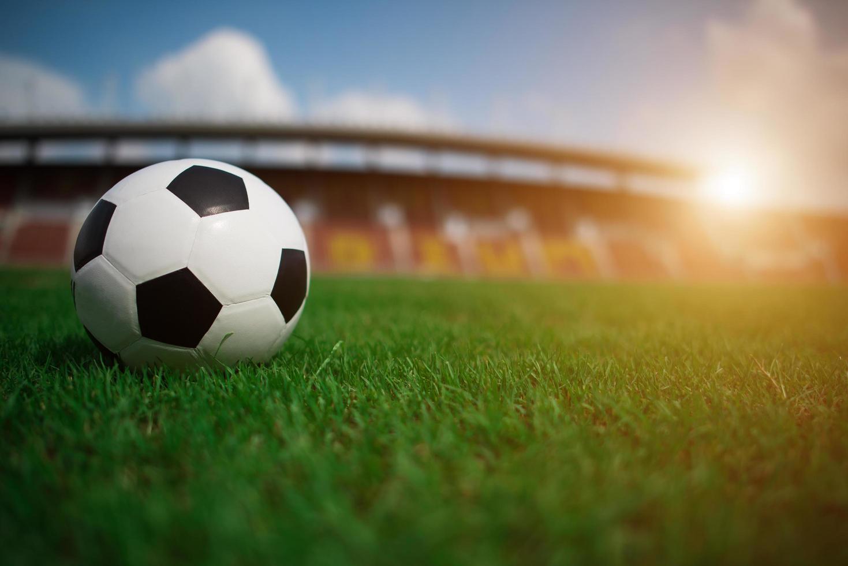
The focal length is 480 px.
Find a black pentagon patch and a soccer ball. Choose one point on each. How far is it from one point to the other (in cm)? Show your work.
Black pentagon patch: at (175, 309), depth ≈ 42.4 cm
Soccer ball: at (190, 267), depth ≈ 42.5 cm
Gap across the image ≈ 4.0 cm
Depth gap = 42.5 − 42.4 = 0.1 cm
Straight-line distance = √(gap across the image² + depth gap²) = √(4.0² + 0.1²) = 4.0 cm
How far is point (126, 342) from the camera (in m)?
0.43
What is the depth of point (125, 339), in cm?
43.4
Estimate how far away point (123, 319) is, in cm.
42.6
